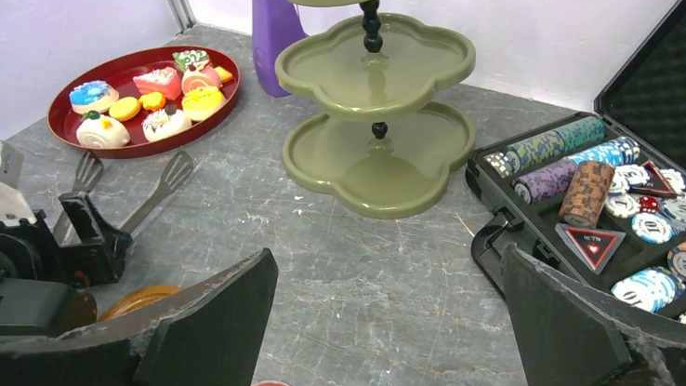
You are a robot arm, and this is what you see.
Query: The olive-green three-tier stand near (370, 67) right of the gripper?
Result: no
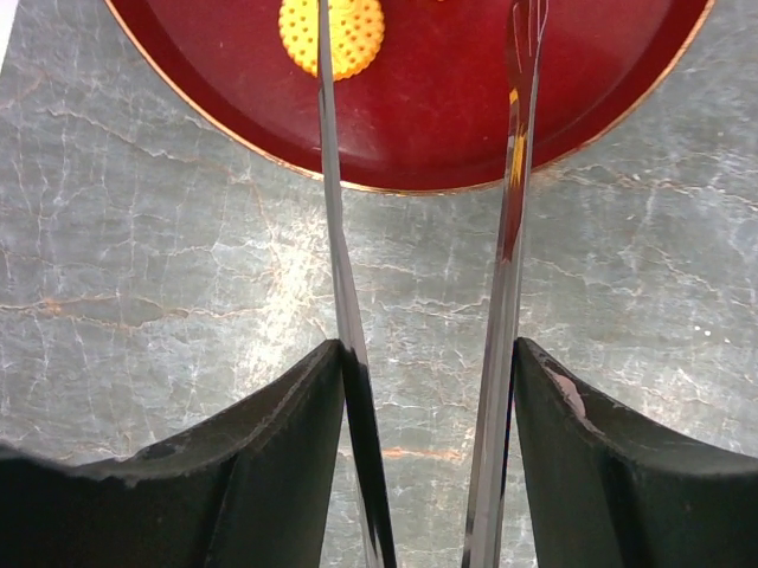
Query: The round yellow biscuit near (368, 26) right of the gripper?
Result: no
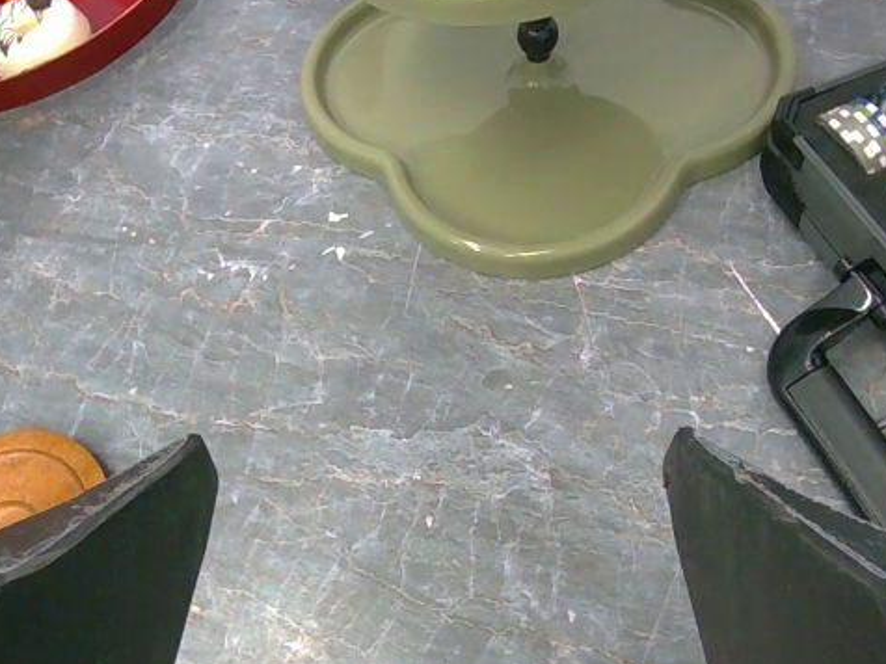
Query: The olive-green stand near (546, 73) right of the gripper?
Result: yes
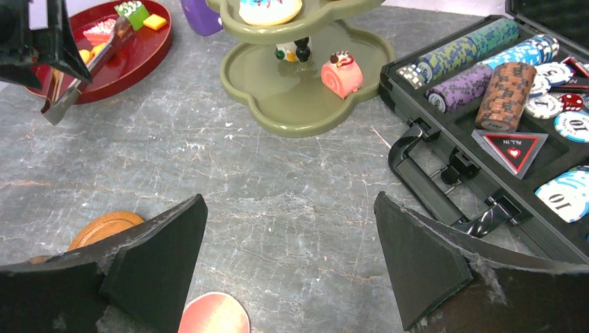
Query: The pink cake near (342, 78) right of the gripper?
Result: yes
